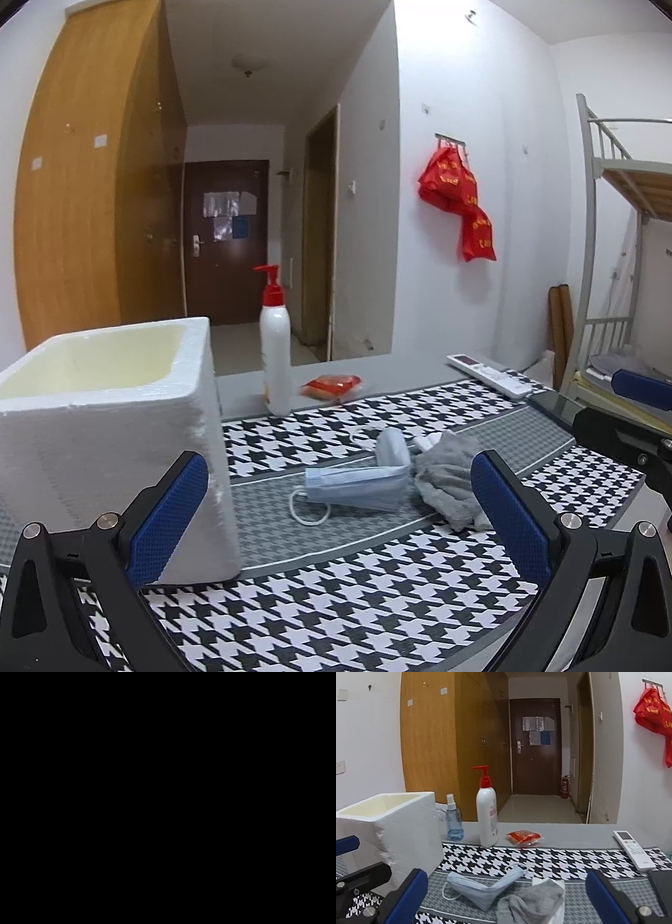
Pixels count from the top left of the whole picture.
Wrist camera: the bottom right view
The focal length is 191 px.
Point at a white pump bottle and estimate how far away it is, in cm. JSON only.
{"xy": [487, 818], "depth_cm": 44.9}
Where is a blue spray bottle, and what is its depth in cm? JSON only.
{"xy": [454, 823], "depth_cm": 50.6}
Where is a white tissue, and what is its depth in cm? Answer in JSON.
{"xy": [556, 921], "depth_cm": 23.8}
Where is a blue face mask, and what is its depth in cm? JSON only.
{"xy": [484, 889], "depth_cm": 26.6}
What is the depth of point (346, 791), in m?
0.968
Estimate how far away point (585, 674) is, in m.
1.694
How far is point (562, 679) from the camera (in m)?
3.067
